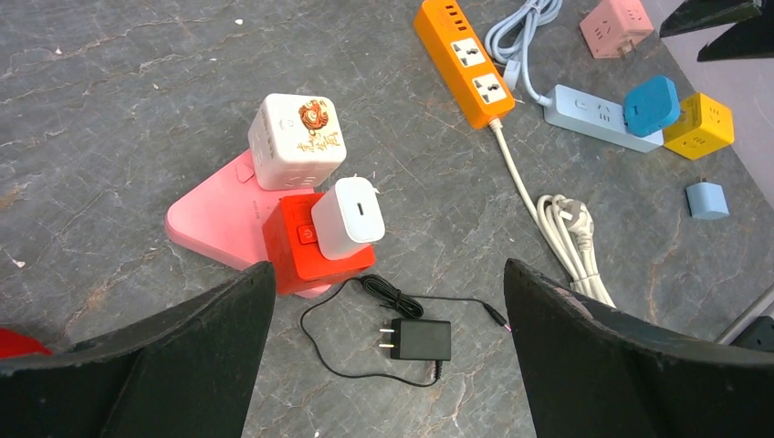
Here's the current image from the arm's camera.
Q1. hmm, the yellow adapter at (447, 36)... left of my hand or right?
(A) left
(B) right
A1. B

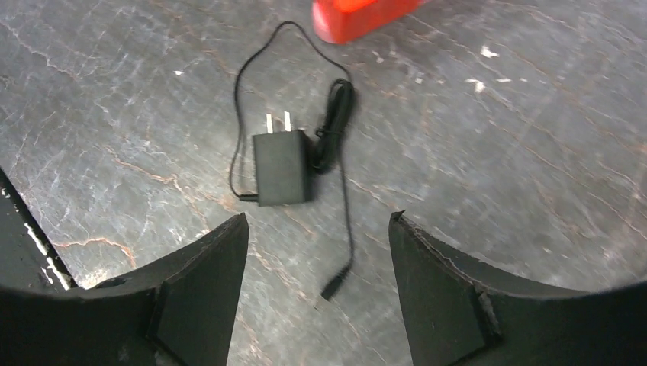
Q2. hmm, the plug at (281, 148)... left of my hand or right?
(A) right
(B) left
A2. B

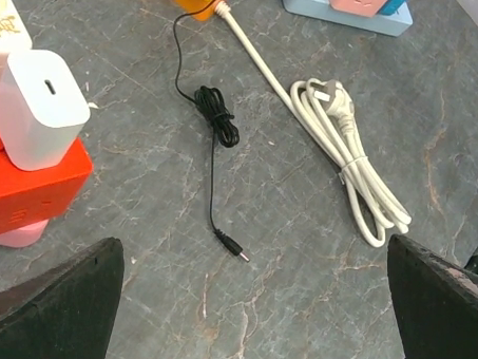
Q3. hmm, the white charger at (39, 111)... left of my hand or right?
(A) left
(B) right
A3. A

